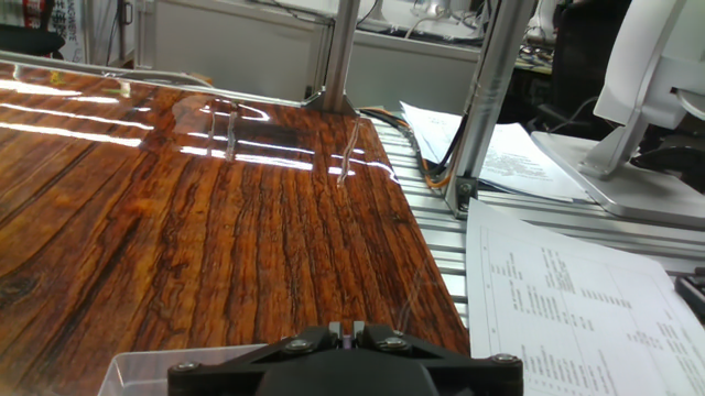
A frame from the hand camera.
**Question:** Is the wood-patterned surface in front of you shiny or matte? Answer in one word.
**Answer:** Shiny

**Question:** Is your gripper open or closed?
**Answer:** Closed, or nearly so

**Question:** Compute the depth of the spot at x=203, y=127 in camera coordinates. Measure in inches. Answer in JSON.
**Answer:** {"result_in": 25}

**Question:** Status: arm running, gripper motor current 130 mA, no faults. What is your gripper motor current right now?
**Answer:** My gripper motor current is 130 mA.

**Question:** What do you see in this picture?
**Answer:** Your black gripper is in front of a glossy wood-patterned surface, with part of a clear plastic container at the bottom, metal posts behind, and printed papers and white equipment on the right.

